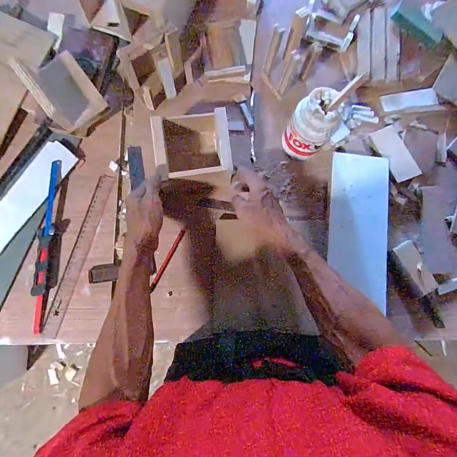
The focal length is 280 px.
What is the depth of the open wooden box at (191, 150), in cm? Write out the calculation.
Opposite edges: (152, 146), (230, 146)
Physical size parallel to the image plane ≈ 14.0 cm
Apparent size = 230 - 152 = 78 px
Depth = focal length · physical size / apparent size = 280 · 14.0 / 78 = 50.3 cm
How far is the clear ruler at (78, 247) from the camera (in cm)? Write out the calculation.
Opposite edges: (107, 176), (46, 338)
Physical size parallel to the image plane ≈ 32.0 cm
Apparent size = √((107 - 46)² + (338 - 176)²) = 173 px
Depth = focal length · physical size / apparent size = 280 · 32.0 / 173 = 51.8 cm
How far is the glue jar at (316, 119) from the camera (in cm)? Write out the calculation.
Opposite edges: (331, 88), (296, 158)
Physical size parallel to the image plane ≈ 14.2 cm
Apparent size = √((331 - 296)² + (158 - 88)²) = 78 px
Depth = focal length · physical size / apparent size = 280 · 14.2 / 78 = 51.0 cm
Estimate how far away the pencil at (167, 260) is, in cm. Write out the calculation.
Opposite edges: (185, 228), (150, 291)
Physical size parallel to the image plane ≈ 13.4 cm
Apparent size = √((185 - 150)² + (291 - 228)²) = 72 px
Depth = focal length · physical size / apparent size = 280 · 13.4 / 72 = 52.1 cm
